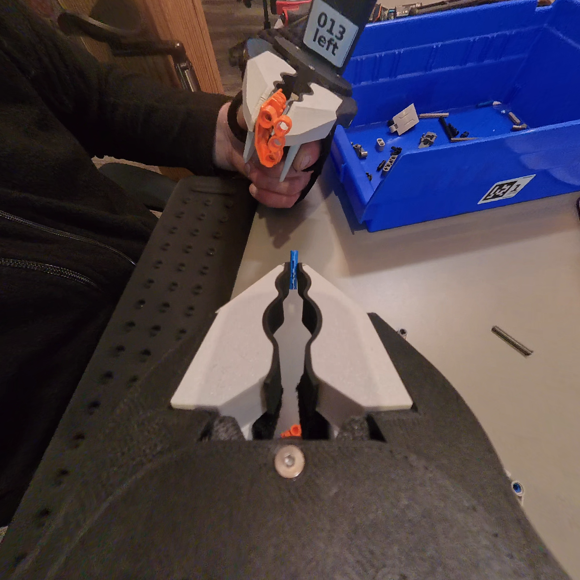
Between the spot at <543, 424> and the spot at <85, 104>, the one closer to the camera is the spot at <543, 424>.
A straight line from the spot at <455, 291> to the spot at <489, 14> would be 320 mm long.
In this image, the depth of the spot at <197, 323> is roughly 218 mm.
